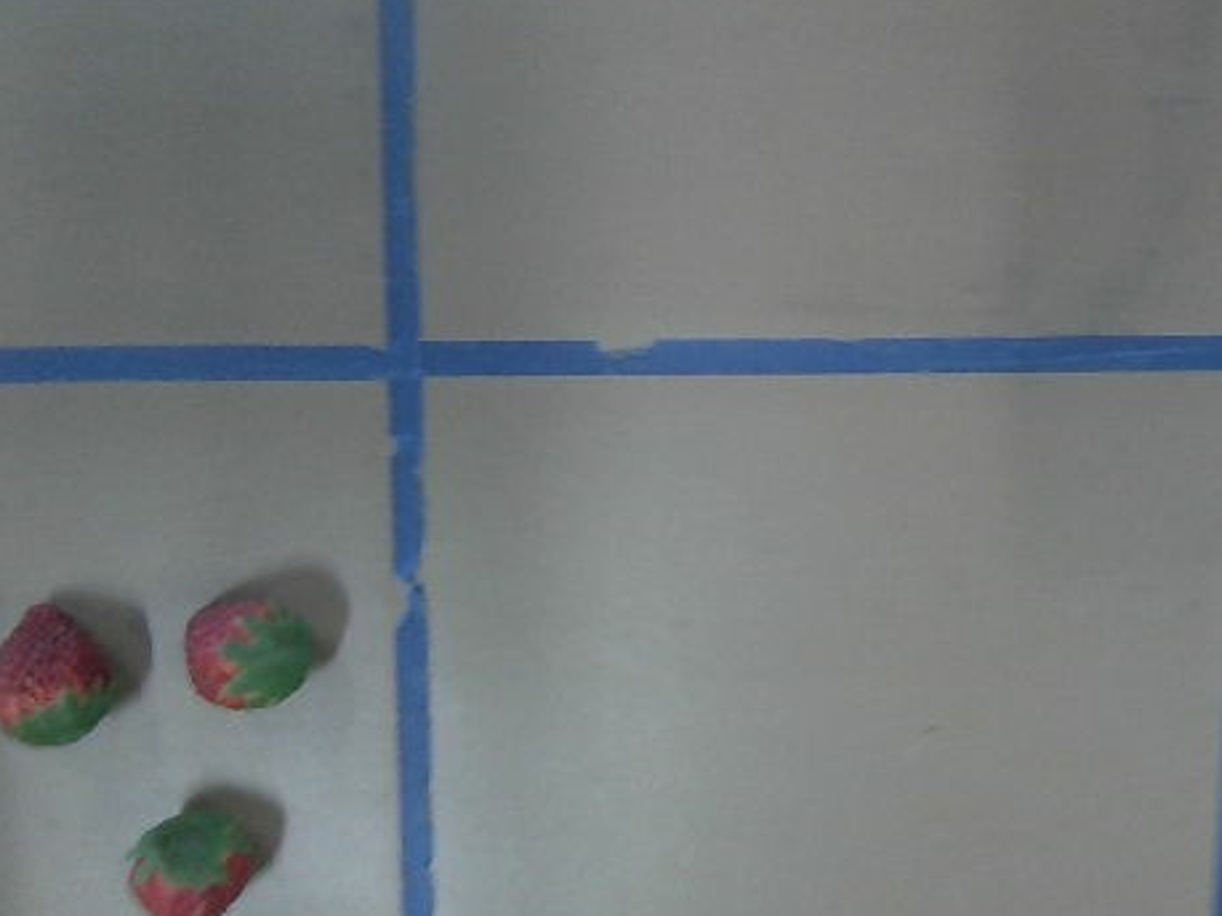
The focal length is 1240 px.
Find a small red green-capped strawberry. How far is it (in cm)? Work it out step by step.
Location: (46, 685)
Endpoints: (5, 640), (92, 727)
Apparent span = √((92 − 5)² + (727 − 640)²) = 123 px
True span ≈ 3.3 cm
Depth = focal length × true span / apparent span = 1240 × 3.3 / 123 = 33.3 cm
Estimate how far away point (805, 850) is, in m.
0.37
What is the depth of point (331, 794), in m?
0.37
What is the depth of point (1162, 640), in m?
0.36
